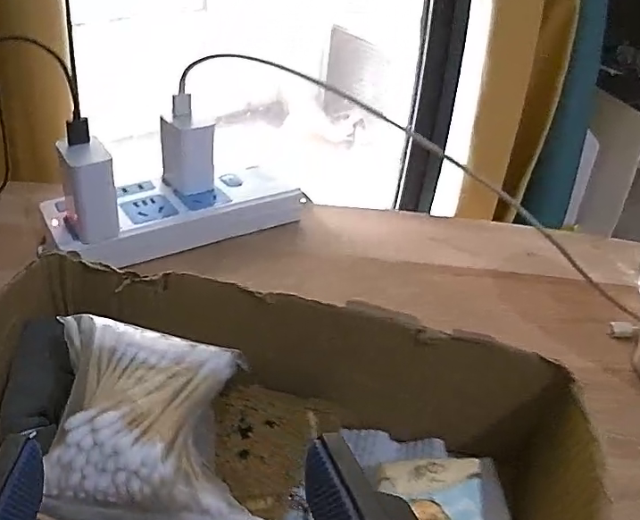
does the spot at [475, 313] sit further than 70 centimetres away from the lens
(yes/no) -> No
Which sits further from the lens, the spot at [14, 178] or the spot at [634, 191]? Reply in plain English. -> The spot at [634, 191] is further away.
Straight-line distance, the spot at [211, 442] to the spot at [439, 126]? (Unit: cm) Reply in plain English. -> The distance is about 117.0 centimetres.
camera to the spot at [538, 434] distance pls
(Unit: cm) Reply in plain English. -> It's roughly 24.5 centimetres from the lens.
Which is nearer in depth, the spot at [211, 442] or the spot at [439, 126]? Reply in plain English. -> The spot at [211, 442] is the nearer one.
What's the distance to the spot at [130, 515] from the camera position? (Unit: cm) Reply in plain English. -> Its depth is about 16.5 centimetres.
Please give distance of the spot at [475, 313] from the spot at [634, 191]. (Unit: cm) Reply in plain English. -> I'd say 101.7 centimetres.
